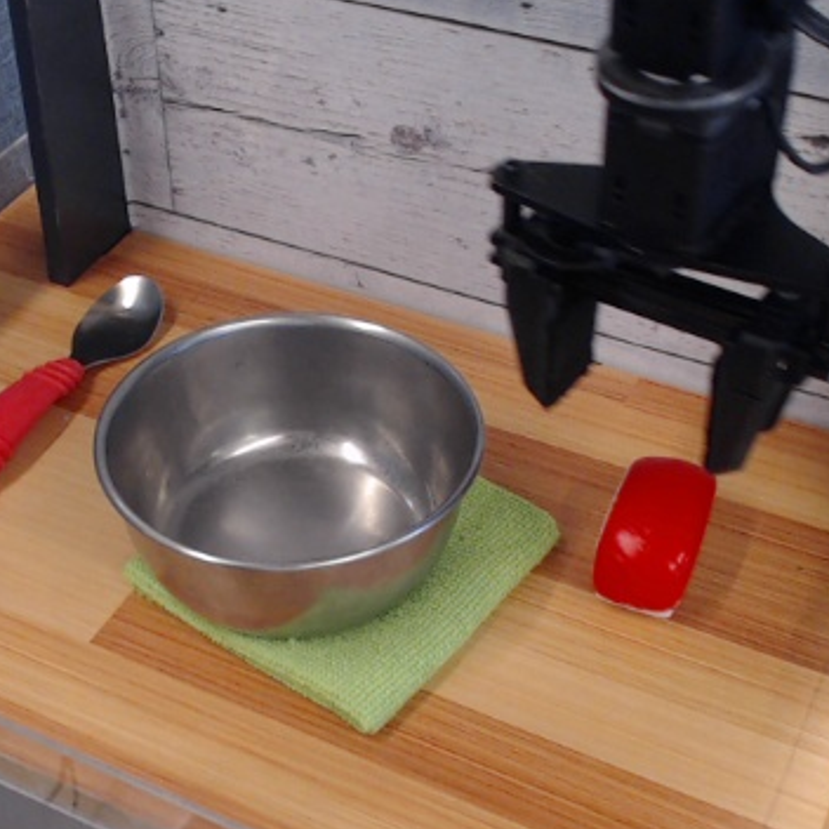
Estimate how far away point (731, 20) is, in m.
0.313
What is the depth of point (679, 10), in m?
0.315
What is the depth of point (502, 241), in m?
0.399
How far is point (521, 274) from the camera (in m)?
0.389
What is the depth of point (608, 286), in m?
0.386
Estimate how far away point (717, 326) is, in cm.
37.1
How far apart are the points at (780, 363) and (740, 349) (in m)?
0.011
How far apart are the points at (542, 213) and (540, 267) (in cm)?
1.7
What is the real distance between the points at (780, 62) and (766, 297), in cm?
5.7
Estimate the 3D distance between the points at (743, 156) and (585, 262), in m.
0.051
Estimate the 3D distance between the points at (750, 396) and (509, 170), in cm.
8.9
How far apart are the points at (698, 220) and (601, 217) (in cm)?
2.7
